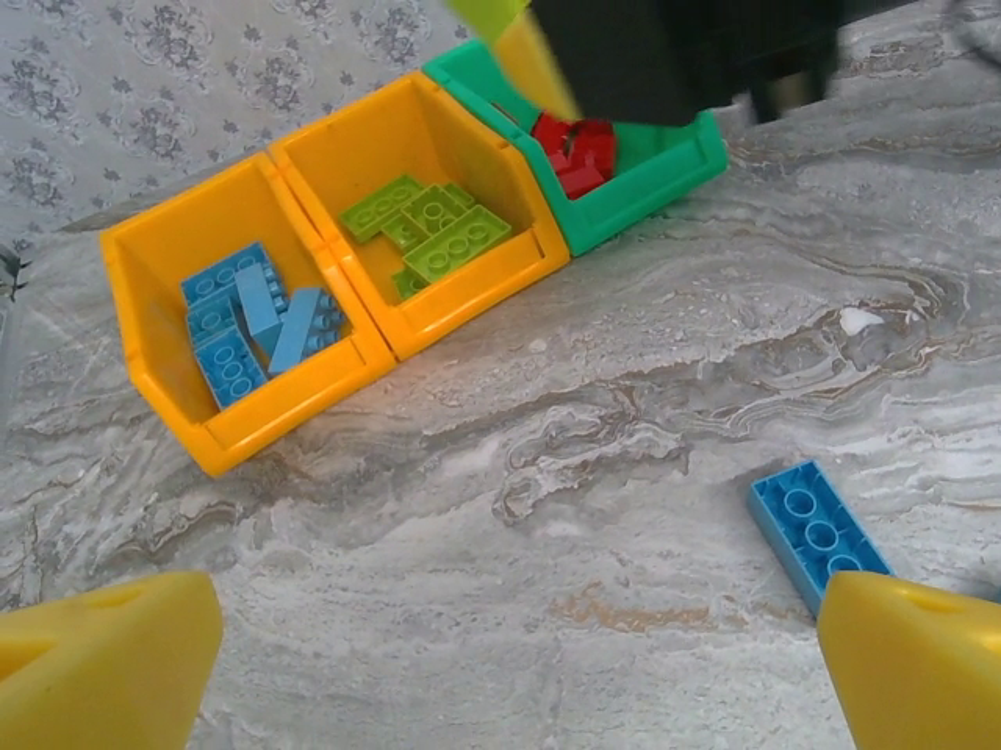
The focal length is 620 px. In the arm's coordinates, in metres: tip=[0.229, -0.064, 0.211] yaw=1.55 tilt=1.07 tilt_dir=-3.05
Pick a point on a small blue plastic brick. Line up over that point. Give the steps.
Small blue plastic brick: pixel (815, 535)
Spot straight below the gripper: (613, 730)
Offset right in the picture ~ 0.097 m
Offset up in the picture ~ 0.072 m
Picture right, in the arm's axes = (cos(yaw), sin(yaw)) = (cos(1.55), sin(1.55)) = (0.021, 1.000)
Picture up, in the arm's axes = (-sin(yaw), cos(yaw)) = (-1.000, 0.021)
Move = offset right * picture right + offset up * picture up = 0.097 * (0.021, 1.000) + 0.072 * (-1.000, 0.021) = (-0.070, 0.099) m
Target = tip + move = (0.229, -0.064) + (-0.070, 0.099) = (0.159, 0.035) m
Distance to move = sqrt((-0.070)**2 + 0.099**2) = 0.121 m
Lined up to begin with (within 0.02 m)? 0.121 >= 0.02, so no
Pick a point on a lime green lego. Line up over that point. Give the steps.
Lime green lego: pixel (466, 238)
Spot straight below the gripper: (613, 730)
Offset right in the picture ~ -0.063 m
Offset up in the picture ~ 0.268 m
Picture right, in the arm's axes = (cos(yaw), sin(yaw)) = (cos(1.55), sin(1.55)) = (0.021, 1.000)
Picture up, in the arm's axes = (-sin(yaw), cos(yaw)) = (-1.000, 0.021)
Move = offset right * picture right + offset up * picture up = -0.063 * (0.021, 1.000) + 0.268 * (-1.000, 0.021) = (-0.269, -0.057) m
Target = tip + move = (0.229, -0.064) + (-0.269, -0.057) = (-0.040, -0.121) m
Distance to move = sqrt((-0.269)**2 + (-0.057)**2) = 0.275 m
Lined up to begin with (within 0.02 m)? 0.275 >= 0.02, so no
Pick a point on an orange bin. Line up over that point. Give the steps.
Orange bin: pixel (409, 128)
Spot straight below the gripper: (613, 730)
Offset right in the picture ~ -0.106 m
Offset up in the picture ~ 0.374 m
Picture right, in the arm's axes = (cos(yaw), sin(yaw)) = (cos(1.55), sin(1.55)) = (0.021, 1.000)
Picture up, in the arm's axes = (-sin(yaw), cos(yaw)) = (-1.000, 0.021)
Move = offset right * picture right + offset up * picture up = -0.106 * (0.021, 1.000) + 0.374 * (-1.000, 0.021) = (-0.376, -0.098) m
Target = tip + move = (0.229, -0.064) + (-0.376, -0.098) = (-0.147, -0.162) m
Distance to move = sqrt((-0.376)**2 + (-0.098)**2) = 0.389 m
Lined up to begin with (within 0.02 m)? 0.389 >= 0.02, so no
